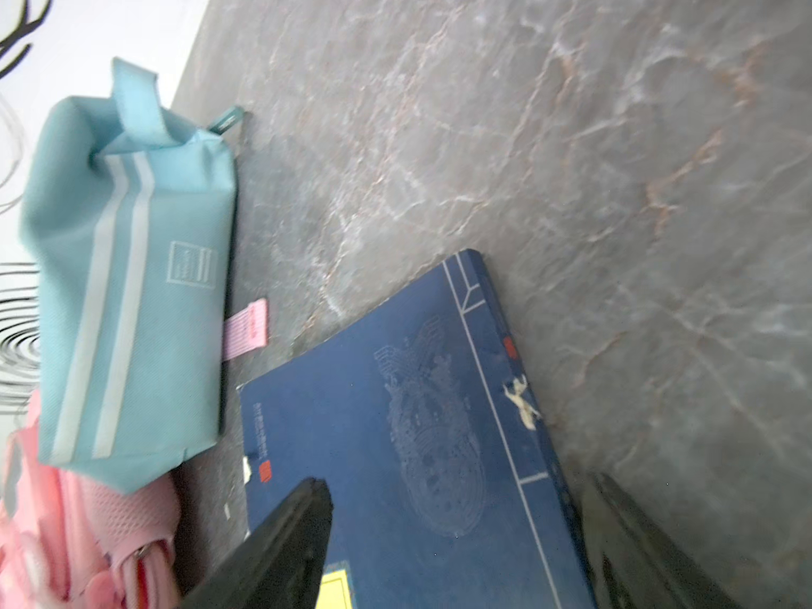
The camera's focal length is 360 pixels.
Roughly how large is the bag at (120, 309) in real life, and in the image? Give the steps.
Real span ≈ 22.5 cm
Endpoints: (108, 485), (137, 67)
Span in the image = √((137 - 108)² + (485 - 67)²) = 419 px
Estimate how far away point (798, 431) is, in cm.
7.5
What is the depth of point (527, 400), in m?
0.101
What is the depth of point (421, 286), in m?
0.125
